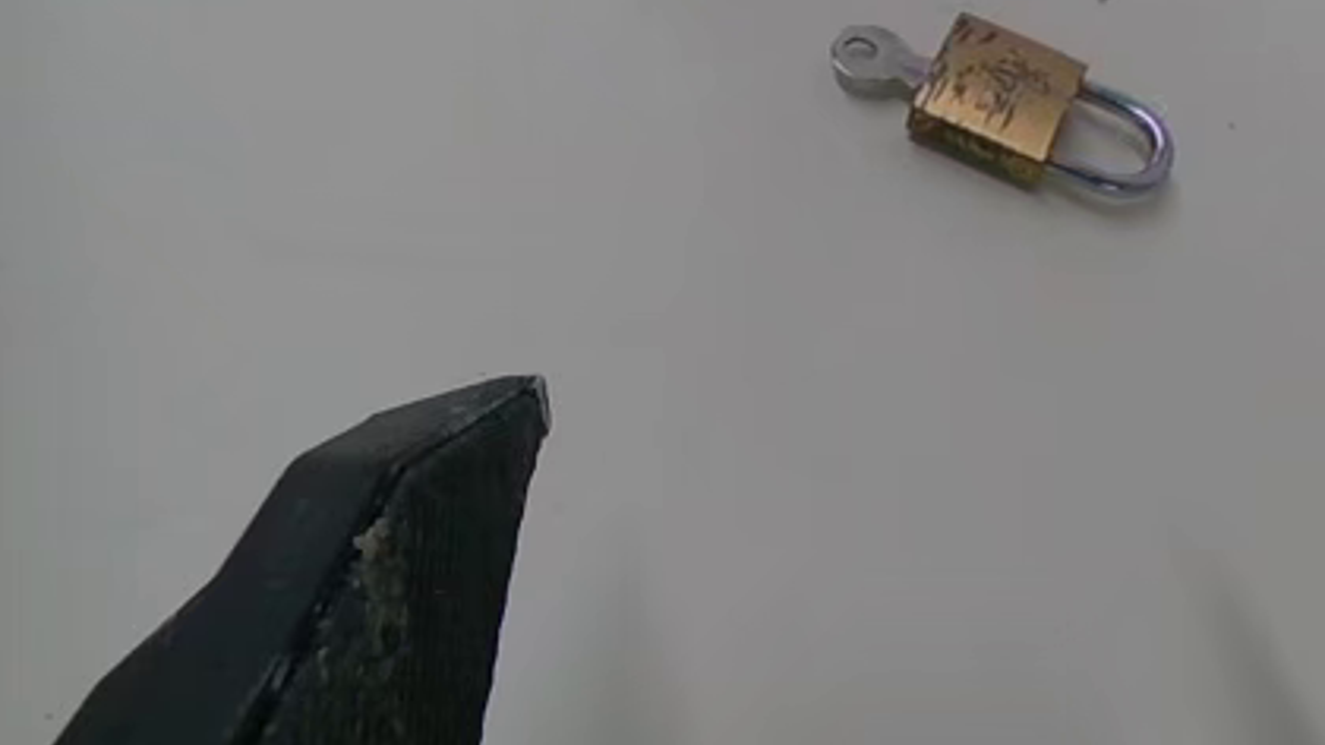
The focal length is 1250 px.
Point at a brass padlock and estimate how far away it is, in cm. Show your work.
Location: (995, 99)
Edge pixels: (846, 34), (1170, 175)
Size in pixels = √((1170 − 846)² + (175 − 34)²) = 353 px
True size ≈ 5.9 cm
Depth = focal length × true size ÷ size in pixels = 1250 × 5.9 ÷ 353 = 20.9 cm
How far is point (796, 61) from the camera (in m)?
0.21
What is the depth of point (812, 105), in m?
0.20
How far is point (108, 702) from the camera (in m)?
0.06
